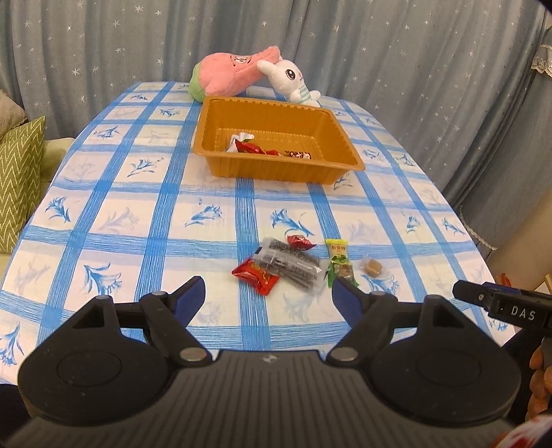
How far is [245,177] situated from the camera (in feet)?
1.349

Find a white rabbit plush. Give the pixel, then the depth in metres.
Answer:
(293, 79), 0.556 metres

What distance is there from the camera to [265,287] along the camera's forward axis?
275 mm

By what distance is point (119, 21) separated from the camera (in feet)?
1.769

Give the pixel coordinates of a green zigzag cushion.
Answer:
(19, 179)

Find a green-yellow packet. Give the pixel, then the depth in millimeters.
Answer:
[340,264], 311 millimeters

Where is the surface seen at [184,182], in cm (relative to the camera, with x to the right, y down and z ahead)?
(-13.1, -5.5, 38.2)

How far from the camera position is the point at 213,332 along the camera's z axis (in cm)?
23.6

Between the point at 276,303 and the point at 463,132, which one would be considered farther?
the point at 463,132

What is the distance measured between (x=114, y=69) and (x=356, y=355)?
0.998m

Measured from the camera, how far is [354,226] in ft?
1.249

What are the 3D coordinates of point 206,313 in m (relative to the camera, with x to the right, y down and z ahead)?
(-0.066, 0.099, 0.249)

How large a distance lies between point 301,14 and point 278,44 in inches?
5.32

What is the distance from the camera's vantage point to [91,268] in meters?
0.249

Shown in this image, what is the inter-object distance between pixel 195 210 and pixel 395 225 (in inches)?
12.65

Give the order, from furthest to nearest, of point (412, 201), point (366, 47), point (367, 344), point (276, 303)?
point (366, 47) → point (412, 201) → point (276, 303) → point (367, 344)

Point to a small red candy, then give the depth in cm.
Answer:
(301, 242), 31.3 cm

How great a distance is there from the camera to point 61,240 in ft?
0.853

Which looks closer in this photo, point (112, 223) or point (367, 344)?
point (367, 344)

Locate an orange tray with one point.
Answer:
(345, 138)

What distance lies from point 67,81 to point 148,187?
762 mm

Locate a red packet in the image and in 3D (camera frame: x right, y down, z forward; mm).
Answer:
[255,276], at (-15, 63, 275)

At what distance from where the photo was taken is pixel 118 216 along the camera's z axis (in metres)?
0.311
